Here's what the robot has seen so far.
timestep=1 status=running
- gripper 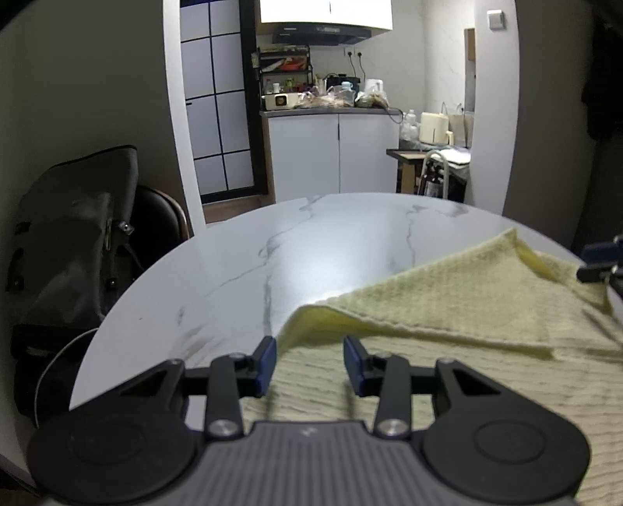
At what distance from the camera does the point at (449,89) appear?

1859 mm

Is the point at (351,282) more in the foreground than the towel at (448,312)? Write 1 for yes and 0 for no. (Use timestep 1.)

0

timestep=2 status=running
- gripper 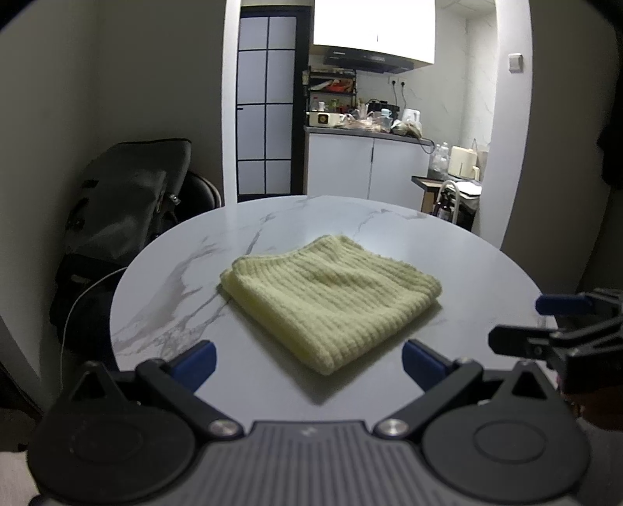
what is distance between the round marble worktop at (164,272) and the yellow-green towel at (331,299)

202 mm

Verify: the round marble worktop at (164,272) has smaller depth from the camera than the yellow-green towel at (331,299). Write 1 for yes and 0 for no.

0

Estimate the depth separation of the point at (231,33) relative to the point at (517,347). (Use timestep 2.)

568 mm

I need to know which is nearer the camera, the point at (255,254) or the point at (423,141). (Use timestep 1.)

the point at (255,254)

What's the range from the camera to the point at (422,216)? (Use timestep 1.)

369 mm

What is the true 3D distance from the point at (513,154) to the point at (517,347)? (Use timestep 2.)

1218 mm

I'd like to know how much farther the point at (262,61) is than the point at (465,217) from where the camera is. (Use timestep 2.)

688 mm

